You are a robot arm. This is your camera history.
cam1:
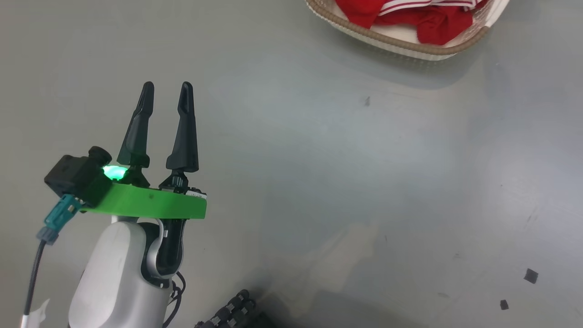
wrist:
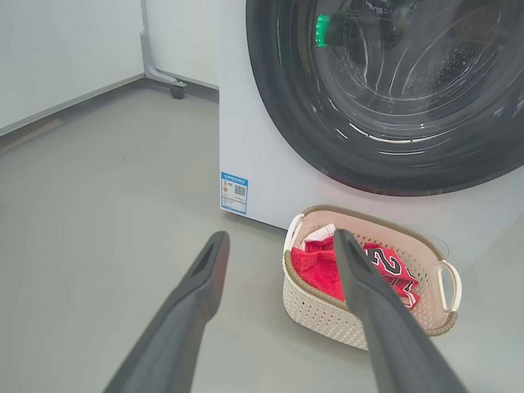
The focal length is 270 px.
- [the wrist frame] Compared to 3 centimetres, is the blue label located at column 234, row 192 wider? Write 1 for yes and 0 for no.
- 1
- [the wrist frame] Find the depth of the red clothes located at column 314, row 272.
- 49.1 centimetres.
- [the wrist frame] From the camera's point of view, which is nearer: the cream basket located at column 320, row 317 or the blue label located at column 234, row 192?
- The cream basket.
